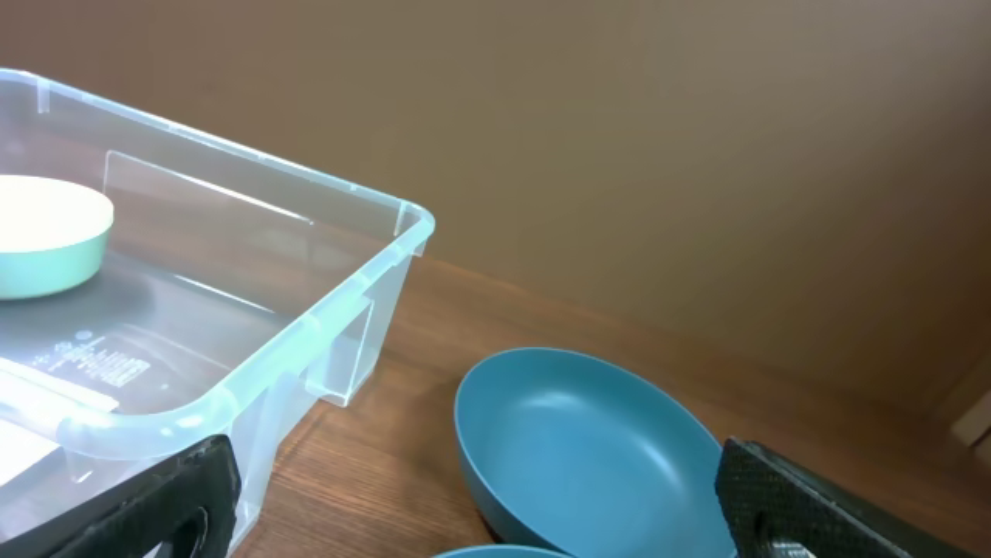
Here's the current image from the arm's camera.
Prompt: My fingers vs the blue bowl at [590, 456]: how far apart, left to right? Tell me briefly.
Response: Something like 73 millimeters to the right.

Prompt: The blue bowl at [590, 456] — how far ahead of the fingertips along the approach axis? Tell me briefly.
Response: About 216 millimeters, forward only.

